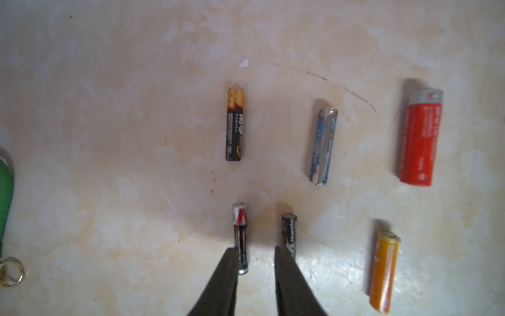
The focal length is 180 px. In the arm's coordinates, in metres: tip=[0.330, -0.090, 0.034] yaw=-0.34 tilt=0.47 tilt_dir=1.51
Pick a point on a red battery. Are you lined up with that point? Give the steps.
Red battery: pixel (425, 102)
Spot straight below the gripper: (259, 234)
Error right in the image ≈ 0.090 m
Error up in the image ≈ 0.076 m
Image right, in the arm's axes = (cos(yaw), sin(yaw)) = (cos(-0.34), sin(-0.34)) = (0.943, -0.333)
Image up, in the arm's axes = (-sin(yaw), cos(yaw)) = (0.333, 0.943)
Move = error right × image right + error up × image up = 0.090 × (0.943, -0.333) + 0.076 × (0.333, 0.943) = (0.110, 0.042) m
Target = tip + move = (0.330, -0.090) + (0.110, 0.042) = (0.440, -0.048) m
Length of the move = √(0.110² + 0.042²) = 0.118 m
Lined up (within 0.02 m)? 0.118 ≥ 0.02, so no
